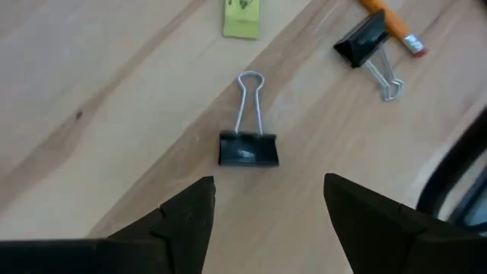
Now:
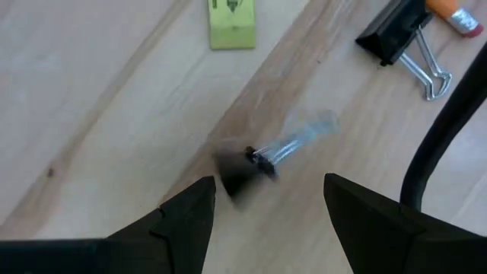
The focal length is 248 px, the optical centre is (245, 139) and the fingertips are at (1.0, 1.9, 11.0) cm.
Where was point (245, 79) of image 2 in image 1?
[247, 62]
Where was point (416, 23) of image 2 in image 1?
[379, 39]
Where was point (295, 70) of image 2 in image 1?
[286, 61]
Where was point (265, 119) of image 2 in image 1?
[260, 95]
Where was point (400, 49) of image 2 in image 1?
[366, 56]
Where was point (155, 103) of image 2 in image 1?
[173, 71]
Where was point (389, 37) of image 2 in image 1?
[358, 45]
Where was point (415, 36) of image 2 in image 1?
[377, 48]
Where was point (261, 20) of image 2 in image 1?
[264, 19]
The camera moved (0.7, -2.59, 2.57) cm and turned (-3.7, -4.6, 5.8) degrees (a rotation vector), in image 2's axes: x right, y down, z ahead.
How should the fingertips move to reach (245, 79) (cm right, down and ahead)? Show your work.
In image 1: (247, 62)
Lens distortion: small
Without the rotation = (247, 62) rotated by (3.7, 4.6, -5.8) degrees = (258, 43)
Disparity in y = 43 - 79 = -36 px
Pixels from centre = 43 - 139 = -96 px
Depth = (focal length × move down - pixels from centre × move ahead) / disparity = (248 × (-2.59) - (-96) × 2.57) / (-36) = (-642.32 - (-246.72)) / (-36) = -395.6 / (-36) = 11.0 cm
Right of the camera = (x - centre x) × depth / focal length = (245 - 245) × 11.0 / 248 = 0.0 cm
Down from the camera = (y - centre y) × depth / focal length = (79 - 139) × 11.0 / 248 = -2.7 cm
Offset = (right, down, depth) - fingertips = (0.0, -2.7, 11.0) - (1.0, 1.9, 11.0) = (-1.0, -4.6, 0.0) cm
Would the fingertips close on that exact spot? no
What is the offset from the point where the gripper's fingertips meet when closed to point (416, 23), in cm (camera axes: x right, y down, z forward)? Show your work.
In image 1: (379, 39)
Lens distortion: small
Without the rotation = (379, 39) rotated by (3.7, 4.6, -5.8) degrees = (398, -1)
Disparity in y = -1 - 23 = -24 px
Pixels from centre = -1 - 139 = -140 px
Depth = (focal length × move down - pixels from centre × move ahead) / disparity = (248 × (-2.59) - (-140) × 2.57) / (-24) = (-642.32 - (-359.8)) / (-24) = -282.52 / (-24) = 11.8 cm
Right of the camera ≈ 8.3 cm
Down from the camera ≈ -5.6 cm
Offset = (right, down, depth) - fingertips = (8.3, -5.6, 11.8) - (1.0, 1.9, 11.0) = (7.3, -7.5, 0.8) cm
Would the fingertips close on that exact spot? no
